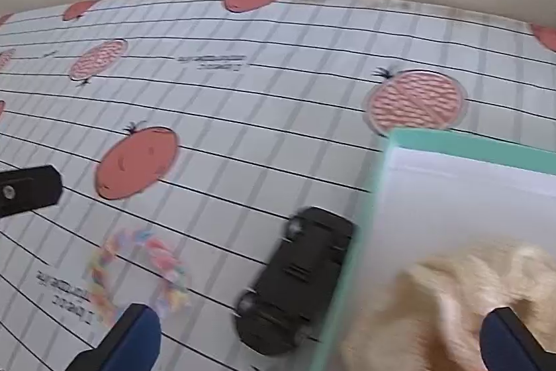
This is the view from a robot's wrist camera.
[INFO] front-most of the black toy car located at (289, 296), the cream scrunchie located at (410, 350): the cream scrunchie
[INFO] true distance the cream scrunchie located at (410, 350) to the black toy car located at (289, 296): 65 millimetres
